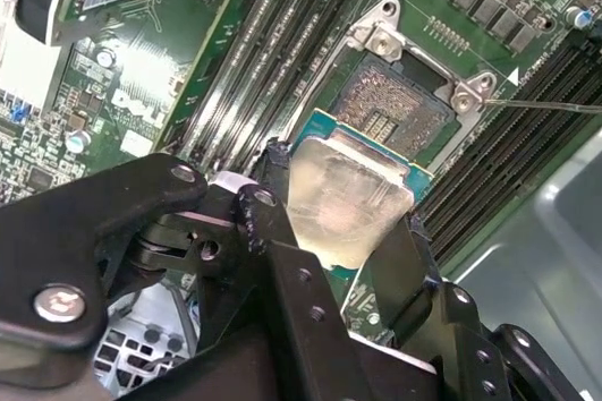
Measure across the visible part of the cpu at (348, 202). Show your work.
Real size ~ 4.0 cm
Edge pixels: (289, 168), (391, 227)
Size in pixels = sqrt((391 - 289)**2 + (227 - 168)**2) = 118 px
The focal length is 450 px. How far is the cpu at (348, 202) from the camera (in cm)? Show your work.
Depth = focal length * real size / size in pixels = 450 * 4.0 / 118 = 15.3 cm
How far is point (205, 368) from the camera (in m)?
0.066
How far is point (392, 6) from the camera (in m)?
0.186
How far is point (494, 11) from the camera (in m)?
0.183
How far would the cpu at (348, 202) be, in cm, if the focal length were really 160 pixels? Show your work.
Depth = focal length * real size / size in pixels = 160 * 4.0 / 118 = 5.4 cm
